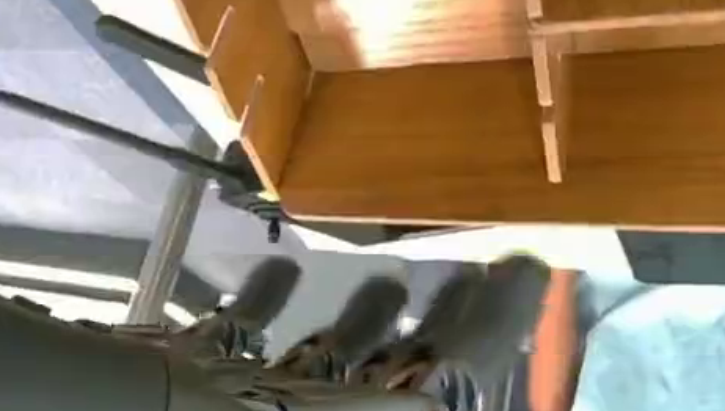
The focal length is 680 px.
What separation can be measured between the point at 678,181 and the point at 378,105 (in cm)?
10.4

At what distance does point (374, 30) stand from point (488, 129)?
0.181 feet

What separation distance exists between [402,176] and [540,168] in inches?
1.80

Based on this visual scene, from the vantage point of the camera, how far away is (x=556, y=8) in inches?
6.72

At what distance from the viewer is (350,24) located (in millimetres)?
240

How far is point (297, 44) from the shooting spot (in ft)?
0.838

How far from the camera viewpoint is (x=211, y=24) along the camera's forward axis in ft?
0.700

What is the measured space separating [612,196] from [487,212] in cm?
3.7

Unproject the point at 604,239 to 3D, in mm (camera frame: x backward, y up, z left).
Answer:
(-519, -26, -187)

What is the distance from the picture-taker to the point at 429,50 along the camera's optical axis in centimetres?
24.1

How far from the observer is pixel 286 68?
0.250m

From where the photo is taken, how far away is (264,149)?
0.240 metres

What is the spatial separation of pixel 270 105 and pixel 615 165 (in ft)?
0.389

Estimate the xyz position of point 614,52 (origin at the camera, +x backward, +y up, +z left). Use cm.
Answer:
(-21.7, 4.9, -8.1)

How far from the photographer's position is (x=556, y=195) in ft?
0.662

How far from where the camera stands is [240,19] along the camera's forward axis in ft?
0.733

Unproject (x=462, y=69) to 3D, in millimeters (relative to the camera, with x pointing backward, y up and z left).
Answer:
(-239, 48, -35)

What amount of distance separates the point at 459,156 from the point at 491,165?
1.2cm
